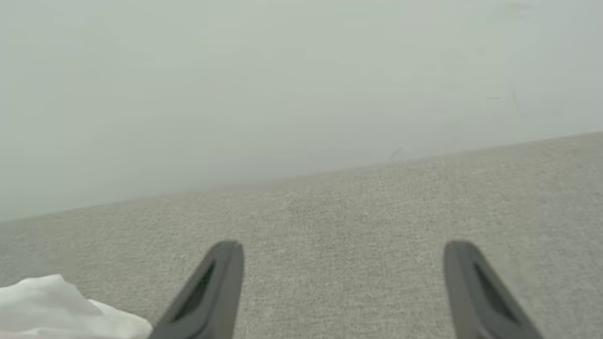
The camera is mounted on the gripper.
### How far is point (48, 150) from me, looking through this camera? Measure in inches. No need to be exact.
27 in

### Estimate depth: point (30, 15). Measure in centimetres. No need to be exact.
60 cm

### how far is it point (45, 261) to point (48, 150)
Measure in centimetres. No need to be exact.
33 cm

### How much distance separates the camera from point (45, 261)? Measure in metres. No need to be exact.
0.40 m

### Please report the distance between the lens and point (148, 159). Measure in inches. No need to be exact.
27 in

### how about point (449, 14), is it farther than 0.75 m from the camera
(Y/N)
N

